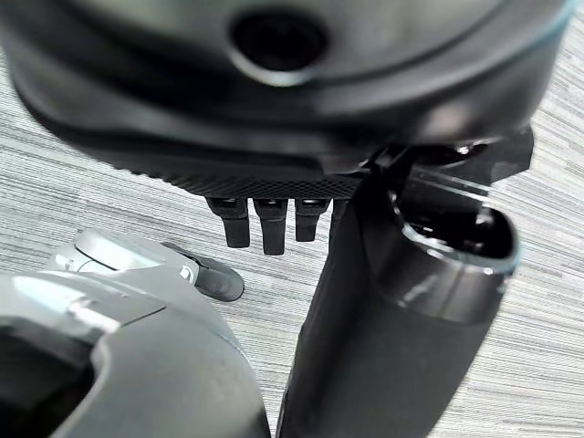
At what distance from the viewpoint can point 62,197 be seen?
0.525m

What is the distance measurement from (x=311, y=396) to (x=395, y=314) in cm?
4.1

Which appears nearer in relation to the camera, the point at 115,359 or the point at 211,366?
the point at 115,359

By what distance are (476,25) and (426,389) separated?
0.080m

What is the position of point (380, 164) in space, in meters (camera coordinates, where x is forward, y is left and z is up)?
(0.072, -0.020, 0.017)

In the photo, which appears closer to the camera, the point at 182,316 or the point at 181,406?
the point at 181,406

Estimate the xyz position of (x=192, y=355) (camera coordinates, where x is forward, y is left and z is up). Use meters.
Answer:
(0.095, 0.038, -0.043)

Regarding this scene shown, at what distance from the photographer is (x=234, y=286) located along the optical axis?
0.588m

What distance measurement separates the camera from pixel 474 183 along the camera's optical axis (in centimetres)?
6.7

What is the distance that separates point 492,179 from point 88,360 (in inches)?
4.46

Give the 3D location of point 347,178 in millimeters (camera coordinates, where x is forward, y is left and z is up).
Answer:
(80, -12, 15)

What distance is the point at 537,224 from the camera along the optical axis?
30.96 inches

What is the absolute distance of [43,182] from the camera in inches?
20.35

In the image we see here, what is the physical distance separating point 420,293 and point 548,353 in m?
1.079

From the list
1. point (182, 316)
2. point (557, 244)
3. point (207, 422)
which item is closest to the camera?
point (207, 422)

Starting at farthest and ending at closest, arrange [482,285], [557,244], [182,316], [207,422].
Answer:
[557,244] > [182,316] > [207,422] > [482,285]

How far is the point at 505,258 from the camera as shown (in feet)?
0.205

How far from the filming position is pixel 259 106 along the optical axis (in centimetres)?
5.5

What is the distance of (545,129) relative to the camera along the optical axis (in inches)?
30.78

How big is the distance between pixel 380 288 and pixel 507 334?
0.938m

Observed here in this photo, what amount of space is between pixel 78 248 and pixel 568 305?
1.168 metres

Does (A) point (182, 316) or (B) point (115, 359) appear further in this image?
(A) point (182, 316)

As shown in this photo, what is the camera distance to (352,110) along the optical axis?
0.184 ft
